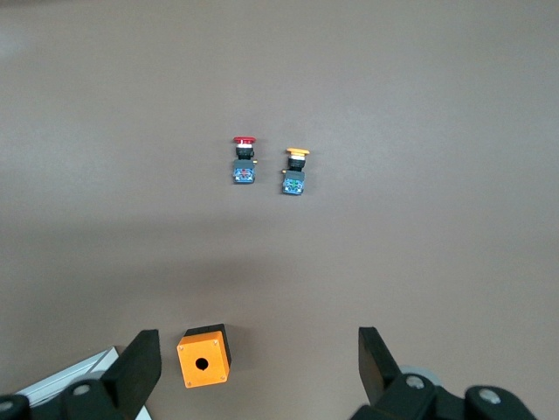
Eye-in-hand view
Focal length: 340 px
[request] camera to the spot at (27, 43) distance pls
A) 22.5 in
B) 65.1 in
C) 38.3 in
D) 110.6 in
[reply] A) 22.5 in
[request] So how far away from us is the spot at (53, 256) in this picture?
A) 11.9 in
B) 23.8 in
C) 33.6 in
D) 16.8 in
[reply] B) 23.8 in
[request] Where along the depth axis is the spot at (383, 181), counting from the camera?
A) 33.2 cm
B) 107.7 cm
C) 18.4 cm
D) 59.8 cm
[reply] D) 59.8 cm
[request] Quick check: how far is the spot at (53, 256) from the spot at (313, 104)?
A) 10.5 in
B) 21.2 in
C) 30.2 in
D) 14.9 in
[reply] B) 21.2 in
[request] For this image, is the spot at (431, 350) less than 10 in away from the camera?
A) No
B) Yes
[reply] A) No
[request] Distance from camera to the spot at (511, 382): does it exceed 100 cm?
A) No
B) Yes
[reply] A) No
